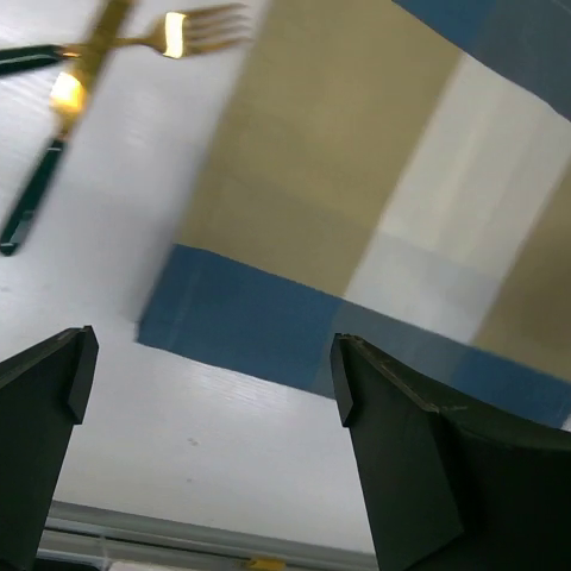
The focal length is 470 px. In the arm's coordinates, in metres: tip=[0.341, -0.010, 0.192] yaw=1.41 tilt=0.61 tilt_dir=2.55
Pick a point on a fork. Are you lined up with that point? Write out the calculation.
Fork: at (180, 35)
Spot straight below the gripper: (148, 229)
Error right in the picture ≈ 0.025 m
Error up in the picture ≈ 0.117 m
Picture right, in the arm's axes = (cos(yaw), sin(yaw)) = (cos(1.41), sin(1.41)) = (0.160, 0.987)
Picture up, in the arm's axes = (-sin(yaw), cos(yaw)) = (-0.987, 0.160)
Move = error right × picture right + error up × picture up = 0.025 × (0.160, 0.987) + 0.117 × (-0.987, 0.160) = (-0.111, 0.043) m
Target = tip + move = (0.341, -0.010) + (-0.111, 0.043) = (0.230, 0.033) m
Distance to move = √((-0.111)² + 0.043²) = 0.119 m
Lined up (within 0.02 m)? 0.119 ≥ 0.02, so no
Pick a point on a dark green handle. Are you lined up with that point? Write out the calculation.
Dark green handle: at (17, 228)
Spot straight below the gripper: (148, 229)
Error right in the picture ≈ -0.082 m
Error up in the picture ≈ 0.004 m
Picture right, in the arm's axes = (cos(yaw), sin(yaw)) = (cos(1.41), sin(1.41)) = (0.160, 0.987)
Picture up, in the arm's axes = (-sin(yaw), cos(yaw)) = (-0.987, 0.160)
Move = error right × picture right + error up × picture up = -0.082 × (0.160, 0.987) + 0.004 × (-0.987, 0.160) = (-0.017, -0.080) m
Target = tip + move = (0.341, -0.010) + (-0.017, -0.080) = (0.324, -0.090) m
Distance to move = √((-0.017)² + (-0.080)²) = 0.082 m
Lined up (within 0.02 m)? 0.082 ≥ 0.02, so no
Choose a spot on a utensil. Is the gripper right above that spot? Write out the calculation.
Utensil: at (75, 83)
Spot straight below the gripper: (148, 229)
Error right in the picture ≈ -0.038 m
Error up in the picture ≈ 0.089 m
Picture right, in the arm's axes = (cos(yaw), sin(yaw)) = (cos(1.41), sin(1.41)) = (0.160, 0.987)
Picture up, in the arm's axes = (-sin(yaw), cos(yaw)) = (-0.987, 0.160)
Move = error right × picture right + error up × picture up = -0.038 × (0.160, 0.987) + 0.089 × (-0.987, 0.160) = (-0.094, -0.023) m
Target = tip + move = (0.341, -0.010) + (-0.094, -0.023) = (0.247, -0.033) m
Distance to move = √((-0.094)² + (-0.023)²) = 0.097 m
Lined up (within 0.02 m)? 0.097 ≥ 0.02, so no
